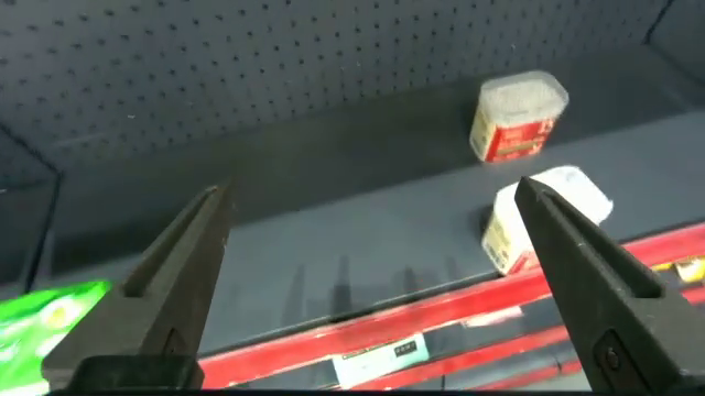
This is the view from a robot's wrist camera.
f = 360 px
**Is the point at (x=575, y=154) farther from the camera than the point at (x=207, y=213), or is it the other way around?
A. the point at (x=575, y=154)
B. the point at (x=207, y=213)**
A

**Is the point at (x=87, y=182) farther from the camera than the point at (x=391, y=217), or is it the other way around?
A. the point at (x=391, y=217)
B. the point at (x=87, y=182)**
B

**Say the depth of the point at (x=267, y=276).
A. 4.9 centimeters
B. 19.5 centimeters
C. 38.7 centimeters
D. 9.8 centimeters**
C

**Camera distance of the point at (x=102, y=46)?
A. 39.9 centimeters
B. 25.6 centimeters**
A

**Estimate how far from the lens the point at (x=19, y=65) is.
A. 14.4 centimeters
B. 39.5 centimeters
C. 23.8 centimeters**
B

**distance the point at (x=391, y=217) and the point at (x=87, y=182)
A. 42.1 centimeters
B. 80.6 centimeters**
A

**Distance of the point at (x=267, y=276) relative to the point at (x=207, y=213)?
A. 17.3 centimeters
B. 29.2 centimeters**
B

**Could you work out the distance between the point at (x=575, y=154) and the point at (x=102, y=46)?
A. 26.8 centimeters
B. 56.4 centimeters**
B

